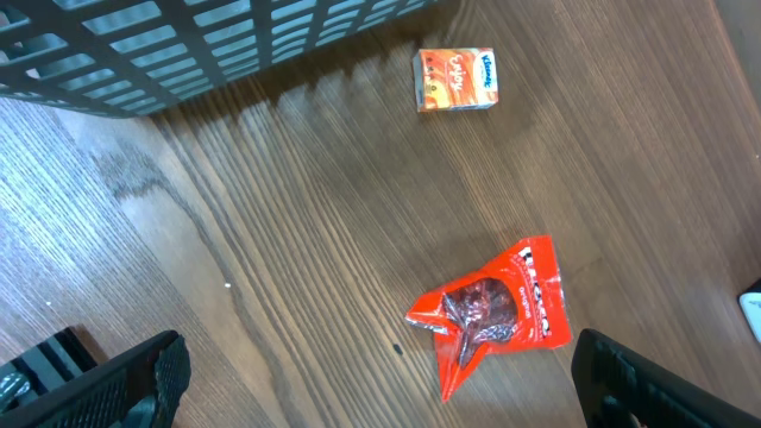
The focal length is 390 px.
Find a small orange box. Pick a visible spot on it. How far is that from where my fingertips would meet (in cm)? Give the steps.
Where the fingertips would meet: at (377, 351), depth ≈ 9.5 cm
Small orange box: at (456, 71), depth ≈ 34.6 cm
Ahead = object depth − fingertip depth = 34.6 − 9.5 = 25.1 cm
Right of the fingertips ≈ 6.8 cm
Down from the fingertips ≈ -16.2 cm
Straight-line distance = √(ahead² + right² + down²) = √(25.1² + 6.8² + (-16.2)²) = 30.6 cm
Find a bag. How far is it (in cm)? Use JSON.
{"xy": [495, 313], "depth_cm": 34.0}
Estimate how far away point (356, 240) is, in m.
0.36
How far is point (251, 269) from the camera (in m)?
0.34
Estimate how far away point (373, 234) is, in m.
0.36
